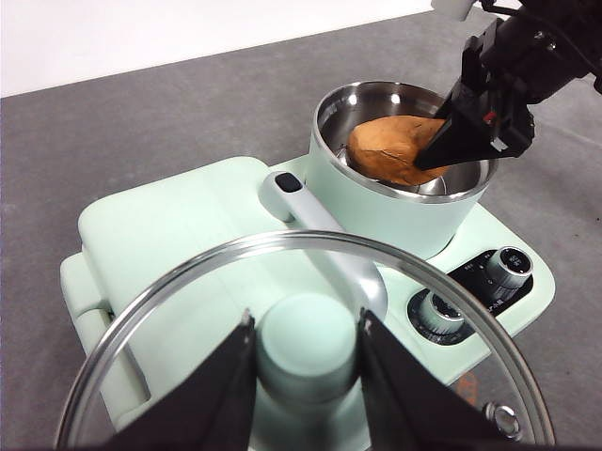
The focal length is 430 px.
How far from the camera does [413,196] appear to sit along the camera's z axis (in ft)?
1.027

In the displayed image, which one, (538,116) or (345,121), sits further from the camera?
(538,116)

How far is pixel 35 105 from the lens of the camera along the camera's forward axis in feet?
1.761

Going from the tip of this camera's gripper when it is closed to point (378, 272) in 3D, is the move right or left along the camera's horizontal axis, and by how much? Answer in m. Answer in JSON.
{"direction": "right", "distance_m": 0.046}

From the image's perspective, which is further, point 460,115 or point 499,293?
point 499,293

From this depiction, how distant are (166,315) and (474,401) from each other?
0.262 m

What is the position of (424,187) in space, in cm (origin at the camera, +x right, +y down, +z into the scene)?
(10.8, -3.6, 39.6)

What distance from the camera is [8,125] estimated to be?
0.507 m

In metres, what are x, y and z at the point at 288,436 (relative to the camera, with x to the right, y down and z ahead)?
(-0.005, 0.057, 0.115)

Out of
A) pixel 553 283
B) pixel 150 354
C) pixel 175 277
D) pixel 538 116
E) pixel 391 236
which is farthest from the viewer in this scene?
pixel 538 116

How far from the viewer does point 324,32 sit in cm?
77.4

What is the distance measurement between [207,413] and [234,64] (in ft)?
2.158

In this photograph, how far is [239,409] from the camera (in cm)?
9.8

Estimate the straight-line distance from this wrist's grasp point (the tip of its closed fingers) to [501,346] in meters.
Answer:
0.081

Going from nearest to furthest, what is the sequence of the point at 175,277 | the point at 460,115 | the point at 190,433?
the point at 190,433
the point at 175,277
the point at 460,115

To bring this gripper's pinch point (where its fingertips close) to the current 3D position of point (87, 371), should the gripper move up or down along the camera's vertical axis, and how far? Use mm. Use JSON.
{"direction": "down", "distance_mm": 21}

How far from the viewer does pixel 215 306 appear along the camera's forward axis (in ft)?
0.952

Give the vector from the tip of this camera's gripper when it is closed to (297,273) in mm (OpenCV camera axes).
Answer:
(-9, 6, 192)

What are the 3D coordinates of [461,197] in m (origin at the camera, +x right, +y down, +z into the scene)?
(0.115, -0.021, 0.321)

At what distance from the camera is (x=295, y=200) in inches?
12.38

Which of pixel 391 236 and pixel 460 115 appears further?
pixel 391 236

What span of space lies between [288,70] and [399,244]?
42.4 centimetres

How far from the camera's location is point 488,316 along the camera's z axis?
0.167 meters

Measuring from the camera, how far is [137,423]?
0.073 m

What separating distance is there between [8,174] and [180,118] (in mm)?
201

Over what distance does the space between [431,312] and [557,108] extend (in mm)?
548

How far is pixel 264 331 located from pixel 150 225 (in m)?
0.242
